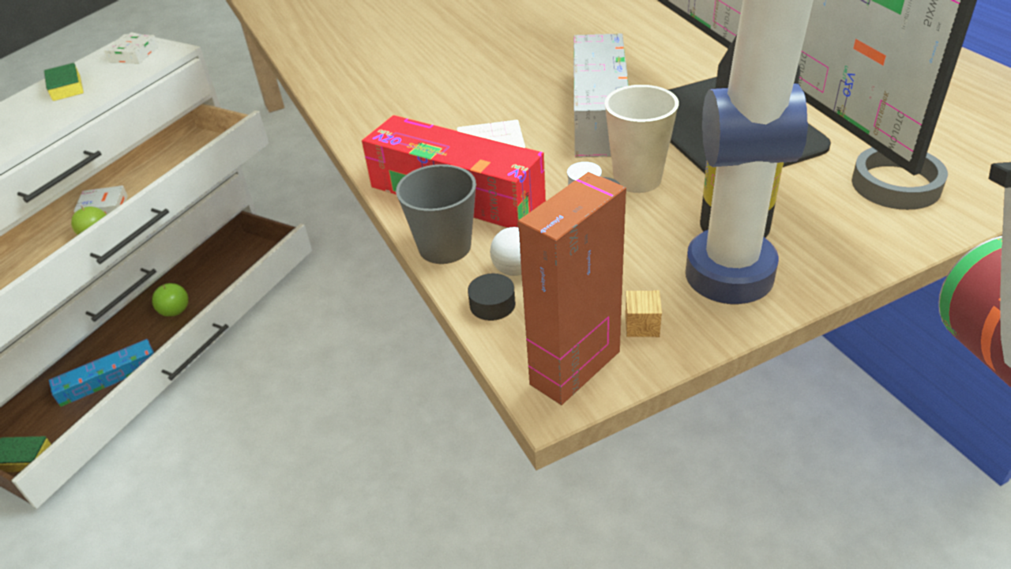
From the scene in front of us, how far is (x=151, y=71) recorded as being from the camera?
1.660m

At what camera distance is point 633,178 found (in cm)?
92.9

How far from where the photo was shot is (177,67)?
169.5 centimetres

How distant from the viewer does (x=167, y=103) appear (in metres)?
1.684

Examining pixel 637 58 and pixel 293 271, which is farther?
pixel 293 271

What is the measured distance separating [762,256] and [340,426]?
40.23 inches

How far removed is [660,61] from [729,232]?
1.683 feet

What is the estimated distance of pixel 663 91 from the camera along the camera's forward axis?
91.5cm

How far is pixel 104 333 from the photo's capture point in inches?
69.08

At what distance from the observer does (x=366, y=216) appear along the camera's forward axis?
82.38 inches

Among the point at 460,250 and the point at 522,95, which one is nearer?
the point at 460,250

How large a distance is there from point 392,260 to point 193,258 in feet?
1.552

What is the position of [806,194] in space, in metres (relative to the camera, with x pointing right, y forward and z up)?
(0.344, 0.920, 0.103)

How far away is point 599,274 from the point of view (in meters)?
0.661

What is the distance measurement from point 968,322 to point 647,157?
60.0cm

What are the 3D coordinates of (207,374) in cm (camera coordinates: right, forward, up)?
(-63.2, 170.6, -19.2)

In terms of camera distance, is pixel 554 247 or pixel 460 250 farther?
pixel 460 250

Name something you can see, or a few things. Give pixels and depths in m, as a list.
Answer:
- cube [643, 314]: 0.750 m
